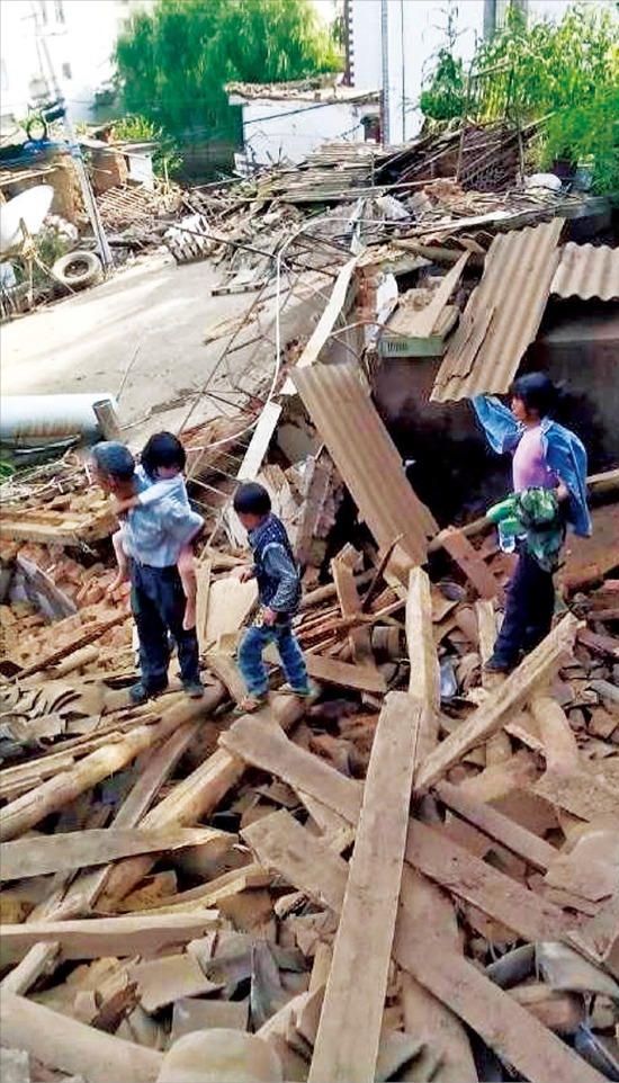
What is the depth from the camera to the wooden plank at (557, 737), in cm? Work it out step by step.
Edges: (544, 693), (566, 771)
True span across the view ≈ 36.6 cm
Span in the image = √((566 - 544)² + (771 - 693)²) = 81 px
Focal length ≈ 860 px
Depth = focal length · true span / span in the image = 860 · 36.6 / 81 = 388.6 cm
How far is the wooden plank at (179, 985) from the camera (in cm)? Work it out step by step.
Edges: (135, 992), (202, 968)
True span across the view ≈ 23.2 cm
Span in the image = √((202 - 135)² + (992 - 968)²) = 71 px
Depth = focal length · true span / span in the image = 860 · 23.2 / 71 = 281.0 cm
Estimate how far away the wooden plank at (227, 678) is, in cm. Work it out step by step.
Edges: (209, 651), (243, 700)
True span across the view ≈ 32.7 cm
Span in the image = √((243 - 209)² + (700 - 651)²) = 60 px
Depth = focal length · true span / span in the image = 860 · 32.7 / 60 = 468.7 cm
